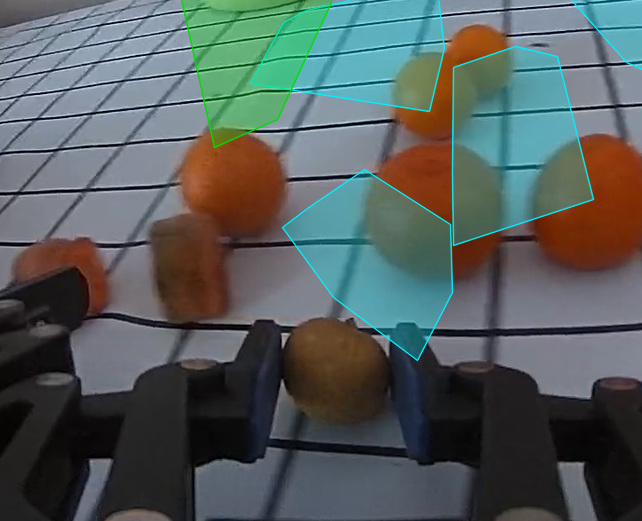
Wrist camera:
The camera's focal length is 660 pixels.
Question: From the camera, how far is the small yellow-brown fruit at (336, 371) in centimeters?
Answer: about 13.2 centimetres

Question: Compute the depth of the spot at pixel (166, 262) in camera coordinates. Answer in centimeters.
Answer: about 19.9 centimetres

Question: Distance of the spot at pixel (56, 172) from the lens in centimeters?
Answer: about 32.4 centimetres

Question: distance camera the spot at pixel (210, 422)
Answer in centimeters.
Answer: about 9.5 centimetres

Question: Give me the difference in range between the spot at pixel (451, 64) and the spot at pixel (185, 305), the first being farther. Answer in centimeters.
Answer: about 4.6 centimetres

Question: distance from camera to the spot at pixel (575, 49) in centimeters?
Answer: about 29.7 centimetres

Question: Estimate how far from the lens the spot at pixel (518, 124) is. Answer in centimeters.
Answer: about 25.9 centimetres

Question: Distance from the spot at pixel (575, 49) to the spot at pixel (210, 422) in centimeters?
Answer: about 27.7 centimetres

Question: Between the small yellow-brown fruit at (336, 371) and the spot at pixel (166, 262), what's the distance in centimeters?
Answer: about 8.7 centimetres

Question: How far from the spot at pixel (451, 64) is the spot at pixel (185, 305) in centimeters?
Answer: about 13.7 centimetres

